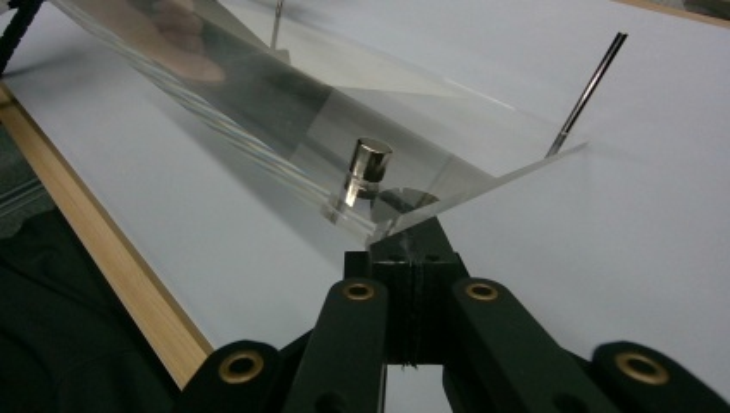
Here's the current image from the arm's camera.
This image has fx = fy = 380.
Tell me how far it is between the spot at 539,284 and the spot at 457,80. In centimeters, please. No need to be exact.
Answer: About 19 cm.
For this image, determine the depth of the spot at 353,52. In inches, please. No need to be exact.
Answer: About 13 in.
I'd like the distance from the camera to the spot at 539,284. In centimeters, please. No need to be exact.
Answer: About 18 cm.
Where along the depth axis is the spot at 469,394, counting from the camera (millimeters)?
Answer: About 67 mm.
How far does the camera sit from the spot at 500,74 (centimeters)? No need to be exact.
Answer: About 31 cm.
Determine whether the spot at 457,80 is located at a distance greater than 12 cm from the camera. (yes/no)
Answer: Yes.
